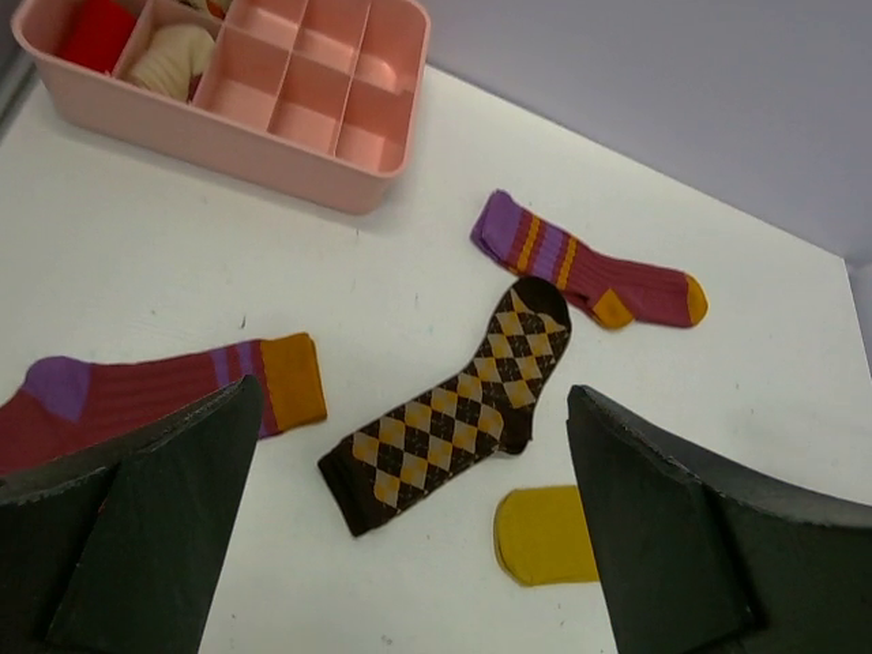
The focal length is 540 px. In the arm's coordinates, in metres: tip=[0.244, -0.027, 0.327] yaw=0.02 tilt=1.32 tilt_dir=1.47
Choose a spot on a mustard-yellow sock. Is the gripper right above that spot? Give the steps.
Mustard-yellow sock: pixel (542, 548)
Where the gripper would land: (264, 499)
Offset right in the picture ≈ 0.250 m
Offset up in the picture ≈ -0.031 m
Picture right, in the arm's axes = (cos(yaw), sin(yaw)) = (cos(0.02), sin(0.02)) = (1.000, 0.020)
Picture up, in the arm's axes = (-sin(yaw), cos(yaw)) = (-0.020, 1.000)
Move = offset right × picture right + offset up × picture up = 0.250 × (1.000, 0.020) + (-0.031) × (-0.020, 1.000) = (0.251, -0.026) m
New position = tip + move = (0.244, -0.027) + (0.251, -0.026) = (0.495, -0.053) m
Length of the move = √(0.251² + (-0.026)²) = 0.252 m
Lined up (within 0.02 m)? 0.252 ≥ 0.02, so no
